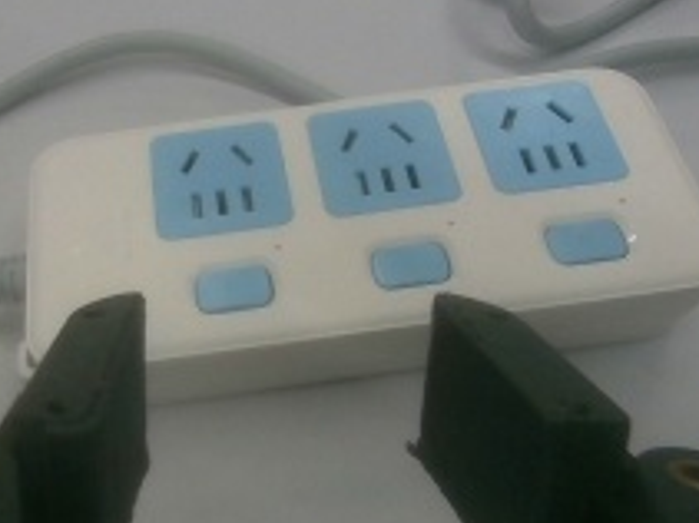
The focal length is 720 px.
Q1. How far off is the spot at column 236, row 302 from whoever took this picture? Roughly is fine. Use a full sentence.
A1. The z-distance from the camera to the spot at column 236, row 302 is 17 cm.

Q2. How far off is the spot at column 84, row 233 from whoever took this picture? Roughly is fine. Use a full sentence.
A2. The z-distance from the camera to the spot at column 84, row 233 is 17 cm.

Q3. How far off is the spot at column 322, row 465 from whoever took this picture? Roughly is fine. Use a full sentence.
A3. The z-distance from the camera to the spot at column 322, row 465 is 18 cm.

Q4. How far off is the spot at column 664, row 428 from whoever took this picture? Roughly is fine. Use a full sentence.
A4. The z-distance from the camera to the spot at column 664, row 428 is 19 cm.

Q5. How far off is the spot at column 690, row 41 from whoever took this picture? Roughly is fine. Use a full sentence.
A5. The z-distance from the camera to the spot at column 690, row 41 is 25 cm.

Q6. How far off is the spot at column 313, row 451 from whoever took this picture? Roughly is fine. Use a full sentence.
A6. The z-distance from the camera to the spot at column 313, row 451 is 18 cm.

